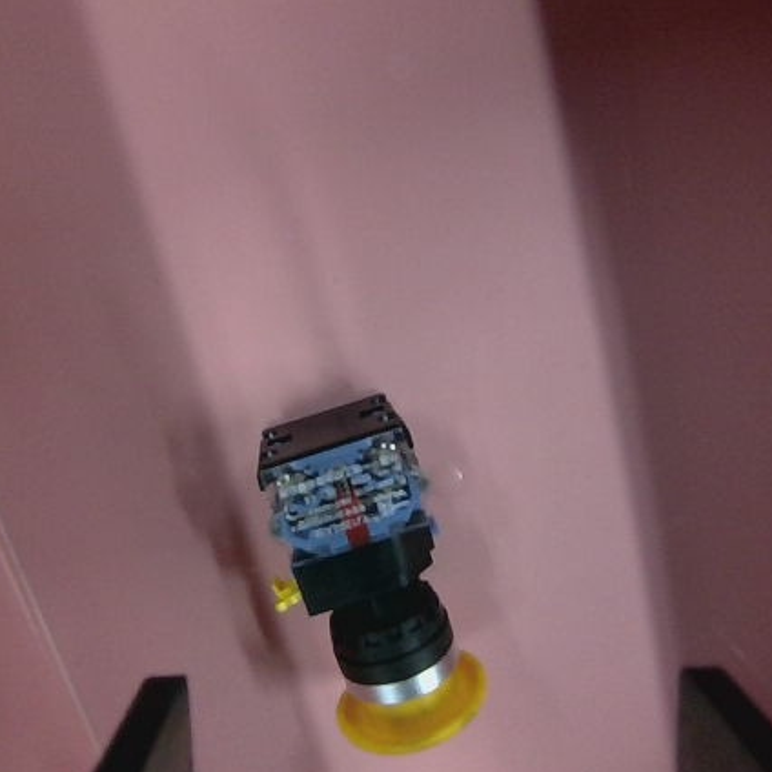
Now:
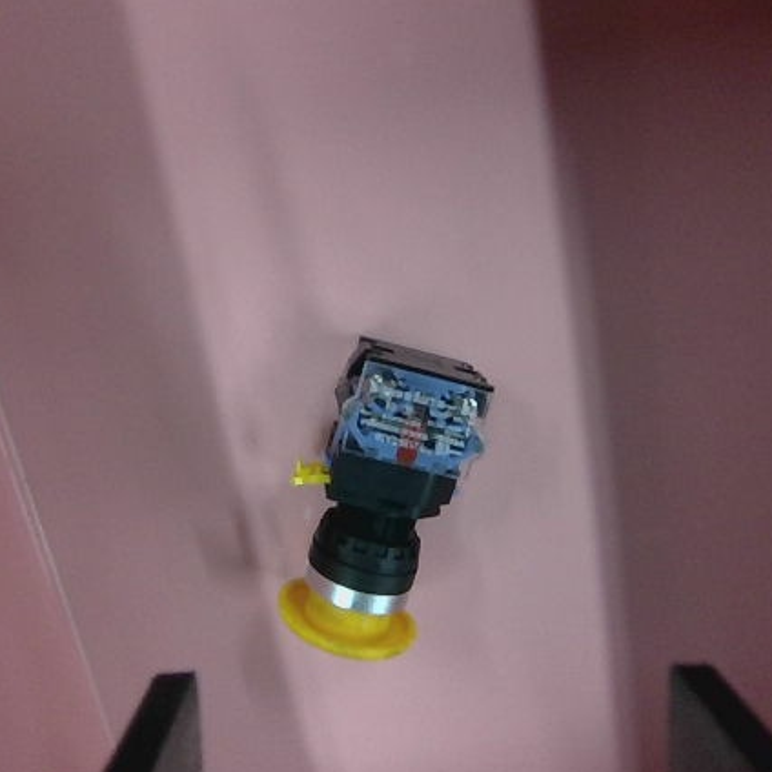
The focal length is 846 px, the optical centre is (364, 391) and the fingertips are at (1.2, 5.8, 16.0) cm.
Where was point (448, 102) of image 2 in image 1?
[456, 116]
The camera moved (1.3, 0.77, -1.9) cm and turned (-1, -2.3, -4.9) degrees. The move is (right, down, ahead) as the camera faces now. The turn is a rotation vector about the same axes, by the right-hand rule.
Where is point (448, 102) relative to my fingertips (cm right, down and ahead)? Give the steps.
In image 1: (456, 116)
Lens distortion: small
Without the rotation = (456, 116) rotated by (1, 2.3, 4.9) degrees = (515, 108)
Parallax in x = 515 - 448 = 67 px
Pixels from centre = 515 - 364 = 151 px
Depth = (focal length × move right - pixels from centre × move ahead) / parallax = (846 × 1.3 - 151 × (-1.9)) / 67 = (1099.8 - (-286.9)) / 67 = 1386.7 / 67 = 20.7 cm
Right of the camera = (x - centre x) × depth / focal length = (448 - 364) × 20.7 / 846 = 2.1 cm
Down from the camera = (y - centre y) × depth / focal length = (102 - 391) × 20.7 / 846 = -7.1 cm
Offset = (right, down, depth) - fingertips = (2.1, -7.1, 20.7) - (1.2, 5.8, 16.0) = (0.9, -12.9, 4.7) cm
Between the fingers? no
